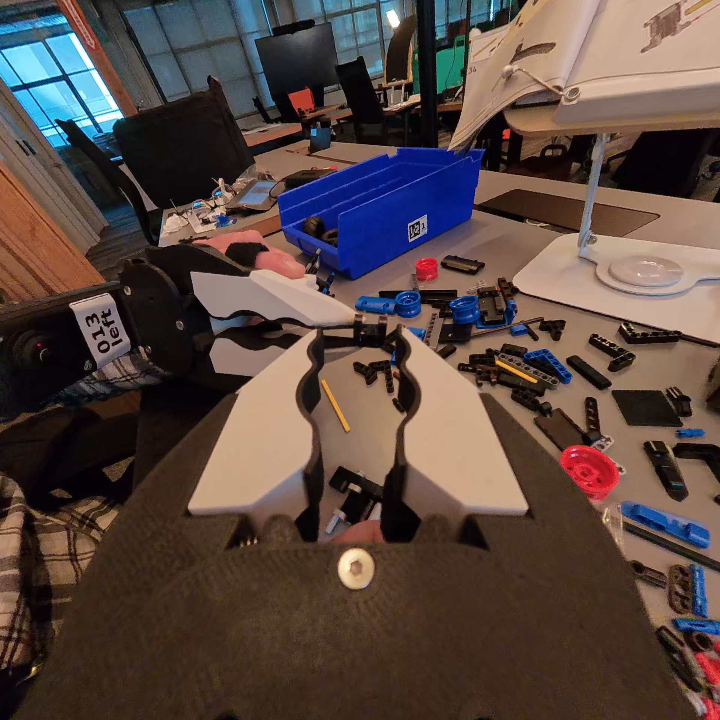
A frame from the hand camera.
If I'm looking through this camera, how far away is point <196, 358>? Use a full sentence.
In camera coordinates, point <196, 358> has a depth of 0.198 metres.
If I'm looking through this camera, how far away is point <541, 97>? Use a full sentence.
In camera coordinates, point <541, 97> has a depth of 0.279 metres.
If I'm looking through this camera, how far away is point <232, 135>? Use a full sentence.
In camera coordinates, point <232, 135> has a depth of 0.939 metres.
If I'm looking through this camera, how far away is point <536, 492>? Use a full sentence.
In camera coordinates, point <536, 492> has a depth of 0.065 metres.
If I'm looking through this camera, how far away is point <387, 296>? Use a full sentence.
In camera coordinates, point <387, 296> has a depth of 0.407 metres.
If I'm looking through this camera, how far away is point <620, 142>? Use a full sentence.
In camera coordinates, point <620, 142> has a depth of 1.759 metres.
